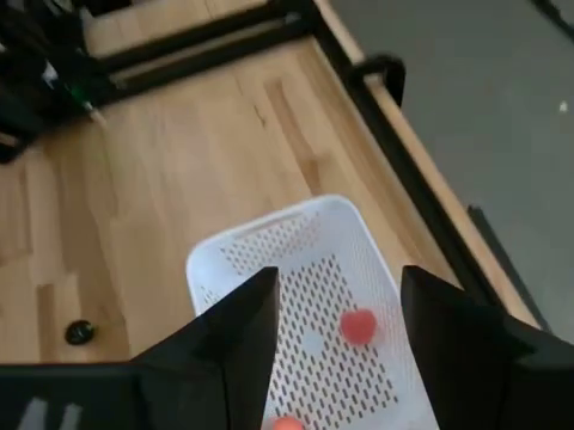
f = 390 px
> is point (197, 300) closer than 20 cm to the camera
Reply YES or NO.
NO
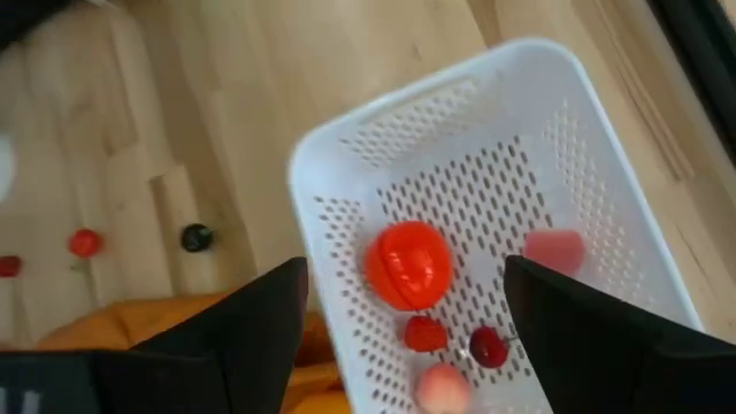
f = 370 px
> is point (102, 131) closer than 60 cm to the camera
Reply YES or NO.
YES
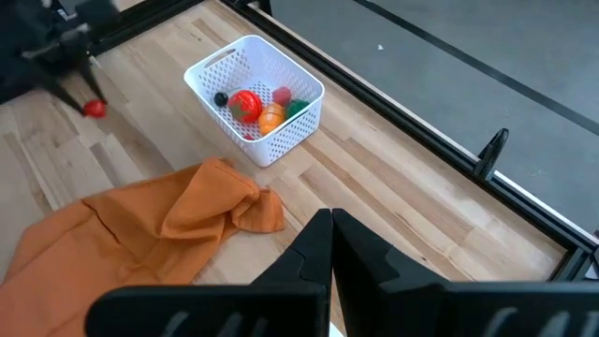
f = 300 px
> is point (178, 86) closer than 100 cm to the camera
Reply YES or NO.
YES
